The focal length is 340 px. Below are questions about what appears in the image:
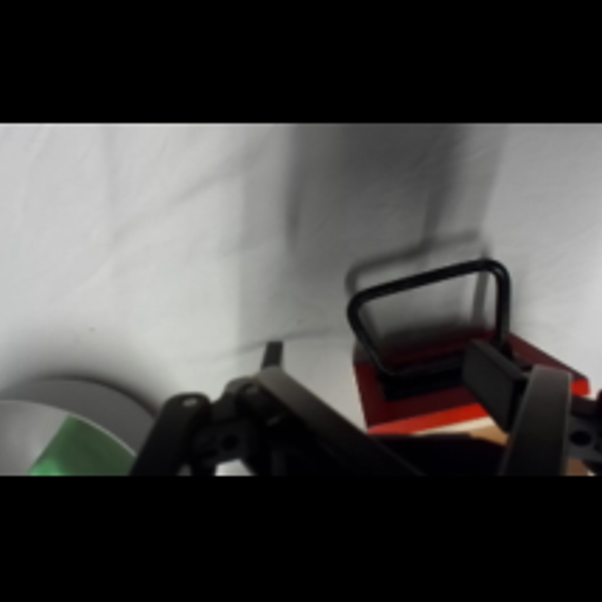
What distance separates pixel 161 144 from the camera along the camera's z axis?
8.80 inches

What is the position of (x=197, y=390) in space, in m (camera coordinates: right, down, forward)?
(-0.086, 0.074, 0.281)

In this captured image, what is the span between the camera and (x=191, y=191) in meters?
0.232

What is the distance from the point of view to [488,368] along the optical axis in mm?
125

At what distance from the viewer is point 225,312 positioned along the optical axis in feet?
0.848

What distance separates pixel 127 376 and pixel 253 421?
21.8 centimetres

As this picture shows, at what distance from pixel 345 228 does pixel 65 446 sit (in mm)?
246

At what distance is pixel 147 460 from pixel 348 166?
0.204 meters

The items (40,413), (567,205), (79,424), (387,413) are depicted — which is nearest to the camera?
(387,413)

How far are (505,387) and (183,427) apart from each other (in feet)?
0.342

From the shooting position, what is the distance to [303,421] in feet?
0.284

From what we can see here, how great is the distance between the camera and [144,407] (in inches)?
11.32

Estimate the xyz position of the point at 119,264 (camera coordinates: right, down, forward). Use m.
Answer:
(-0.132, -0.027, 0.249)

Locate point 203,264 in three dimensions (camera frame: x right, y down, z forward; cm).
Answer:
(-7.1, -2.6, 24.7)

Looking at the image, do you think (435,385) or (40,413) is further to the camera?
(40,413)

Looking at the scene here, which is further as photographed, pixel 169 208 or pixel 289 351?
pixel 289 351

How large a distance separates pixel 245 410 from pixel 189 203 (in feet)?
0.573

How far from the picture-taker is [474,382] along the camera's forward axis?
135 mm

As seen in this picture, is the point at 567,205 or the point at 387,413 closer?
the point at 387,413

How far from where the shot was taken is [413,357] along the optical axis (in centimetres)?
25.4

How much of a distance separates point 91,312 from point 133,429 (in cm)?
9.5

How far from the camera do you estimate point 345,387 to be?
277 mm

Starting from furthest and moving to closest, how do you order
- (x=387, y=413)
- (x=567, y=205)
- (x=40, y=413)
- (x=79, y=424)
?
(x=40, y=413) → (x=79, y=424) → (x=567, y=205) → (x=387, y=413)
